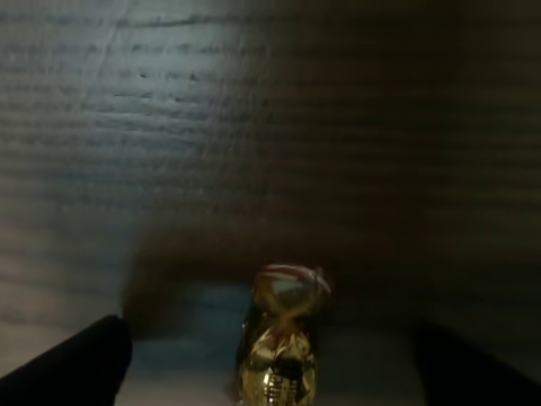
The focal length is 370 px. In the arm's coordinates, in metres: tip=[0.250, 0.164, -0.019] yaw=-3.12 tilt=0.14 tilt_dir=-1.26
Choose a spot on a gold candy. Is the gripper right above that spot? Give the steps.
Gold candy: pixel (280, 345)
Spot straight below the gripper: (276, 319)
Offset right in the image: about 0.001 m
Offset up in the image: about 0.003 m
Image right, in the arm's axes = (cos(yaw), sin(yaw)) = (cos(-3.12), sin(-3.12)) = (-1.000, -0.022)
Image up, in the arm's axes = (-sin(yaw), cos(yaw)) = (0.022, -1.000)
Move = offset right * image right + offset up * image up = 0.001 * (-1.000, -0.022) + 0.003 * (0.022, -1.000) = (-0.001, -0.003) m
Goal = tip + move = (0.250, 0.164) + (-0.001, -0.003) = (0.249, 0.161) m
Distance to move = sqrt((-0.001)^2 + (-0.003)^2) = 0.003 m
Lined up (within 0.02 m)? 0.003 < 0.02, so yes
